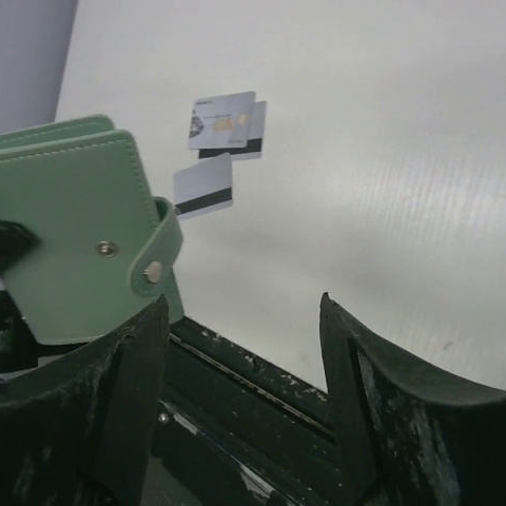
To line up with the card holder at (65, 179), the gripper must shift left.
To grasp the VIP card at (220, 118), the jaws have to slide left.
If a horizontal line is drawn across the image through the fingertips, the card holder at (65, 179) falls above it.
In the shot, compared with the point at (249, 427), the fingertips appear higher.
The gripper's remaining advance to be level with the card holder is 4.5 cm.
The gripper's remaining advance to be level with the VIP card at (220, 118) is 29.1 cm.
